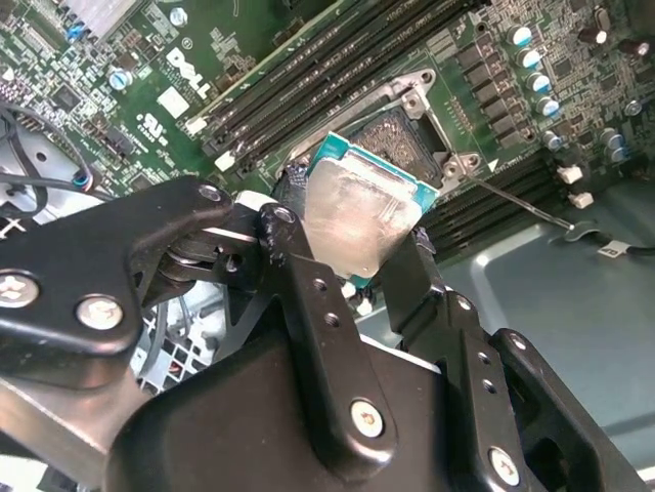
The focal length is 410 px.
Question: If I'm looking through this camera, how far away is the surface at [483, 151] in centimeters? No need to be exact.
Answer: 23

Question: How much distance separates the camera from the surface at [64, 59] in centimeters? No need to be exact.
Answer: 20

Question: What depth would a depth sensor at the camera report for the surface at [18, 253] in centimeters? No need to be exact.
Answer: 6

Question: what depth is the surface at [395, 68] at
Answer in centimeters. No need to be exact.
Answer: 20

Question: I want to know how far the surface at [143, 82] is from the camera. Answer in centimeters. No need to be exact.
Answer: 21

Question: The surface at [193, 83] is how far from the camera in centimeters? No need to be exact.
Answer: 21

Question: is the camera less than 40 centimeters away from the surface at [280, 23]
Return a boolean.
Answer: true

